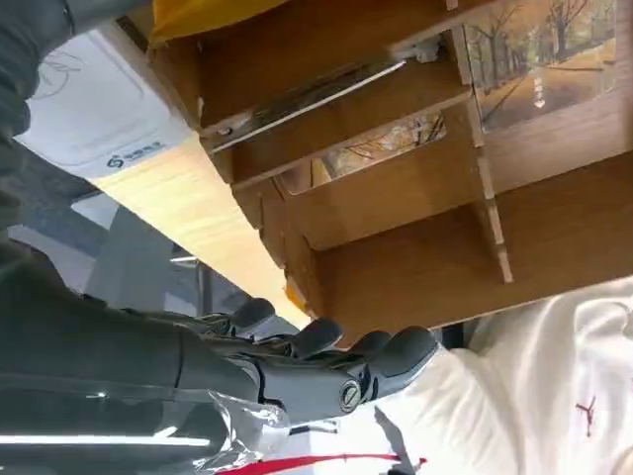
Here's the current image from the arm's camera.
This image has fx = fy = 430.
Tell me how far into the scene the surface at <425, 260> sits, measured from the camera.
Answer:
Around 24.7 cm
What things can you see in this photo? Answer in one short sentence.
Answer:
There is a dark robotic hand, a brown shelf with compartments, a white item with dark printing on it, white fabric with a small red logo, and some yellow material.
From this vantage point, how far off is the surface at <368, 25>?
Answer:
Around 16.1 cm
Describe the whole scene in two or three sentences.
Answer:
A dark mechanical hand reaches in from the left, in front of a brown wooden shelf unit divided into compartments. Pictures of trees in autumn colours show in parts of the shelf, and a white item with dark printing is at the upper left. White fabric with a small red logo lies at the lower right.
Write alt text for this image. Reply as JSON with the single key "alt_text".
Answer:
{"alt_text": "A dark robotic hand beside a brown wooden shelf with compartments, with white fabric bearing a small red logo nearby."}
